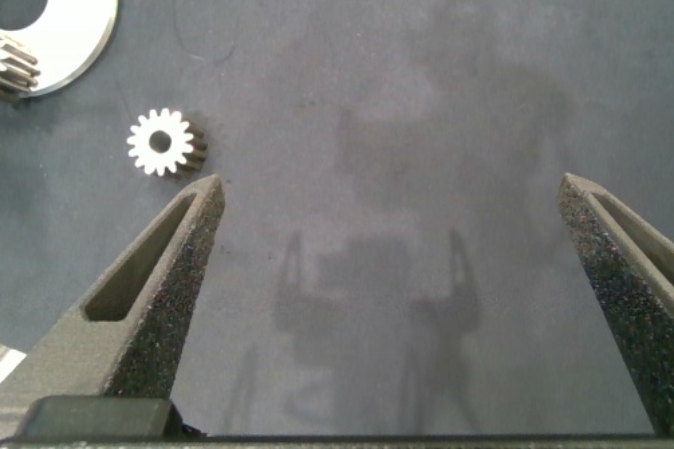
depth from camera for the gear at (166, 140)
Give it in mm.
The camera is 279 mm from the gear at (166, 140).
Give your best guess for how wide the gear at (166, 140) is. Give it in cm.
Somewhere near 4.3 cm.
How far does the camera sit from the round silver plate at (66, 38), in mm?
It's roughly 297 mm from the lens.
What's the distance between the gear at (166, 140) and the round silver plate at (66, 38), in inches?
About 4.3 in apart.
